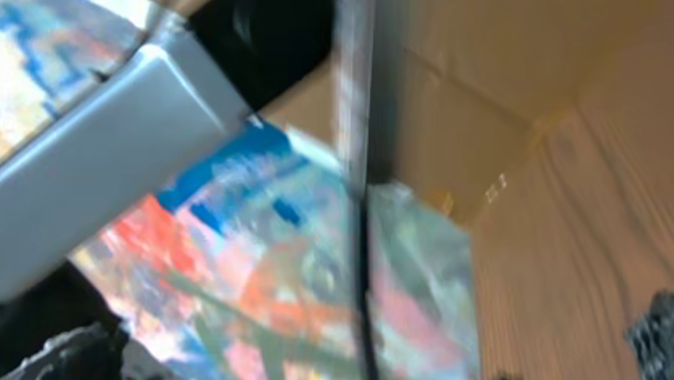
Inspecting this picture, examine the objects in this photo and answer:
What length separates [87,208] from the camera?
25.6cm

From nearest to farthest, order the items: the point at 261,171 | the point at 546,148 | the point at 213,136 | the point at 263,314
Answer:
the point at 213,136 → the point at 546,148 → the point at 261,171 → the point at 263,314

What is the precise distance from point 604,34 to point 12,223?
699 millimetres

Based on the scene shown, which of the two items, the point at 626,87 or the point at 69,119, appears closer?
the point at 69,119

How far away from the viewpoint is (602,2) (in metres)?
0.653

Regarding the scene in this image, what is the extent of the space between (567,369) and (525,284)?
146mm

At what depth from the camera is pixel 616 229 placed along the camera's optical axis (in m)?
0.500

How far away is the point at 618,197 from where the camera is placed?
0.524 metres

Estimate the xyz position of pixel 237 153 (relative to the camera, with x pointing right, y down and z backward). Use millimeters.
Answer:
(-169, -63, -903)

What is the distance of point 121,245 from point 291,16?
3.094 feet

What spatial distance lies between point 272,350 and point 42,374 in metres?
1.102

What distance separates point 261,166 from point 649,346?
845 mm

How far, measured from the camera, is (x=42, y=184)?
0.821ft

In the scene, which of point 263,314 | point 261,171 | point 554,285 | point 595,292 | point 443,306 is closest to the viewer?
point 595,292

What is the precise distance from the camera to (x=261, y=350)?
1.140 meters

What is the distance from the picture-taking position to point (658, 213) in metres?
0.458

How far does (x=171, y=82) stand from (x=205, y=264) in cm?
85.6

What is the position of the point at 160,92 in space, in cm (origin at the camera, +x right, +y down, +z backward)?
(-7.8, -4.4, -23.4)

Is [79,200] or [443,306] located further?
[443,306]

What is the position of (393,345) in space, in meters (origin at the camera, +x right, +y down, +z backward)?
(0.114, 0.308, -1.053)

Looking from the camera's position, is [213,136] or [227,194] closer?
[213,136]

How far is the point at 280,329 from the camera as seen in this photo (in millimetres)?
1099

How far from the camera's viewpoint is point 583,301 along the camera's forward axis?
501 millimetres
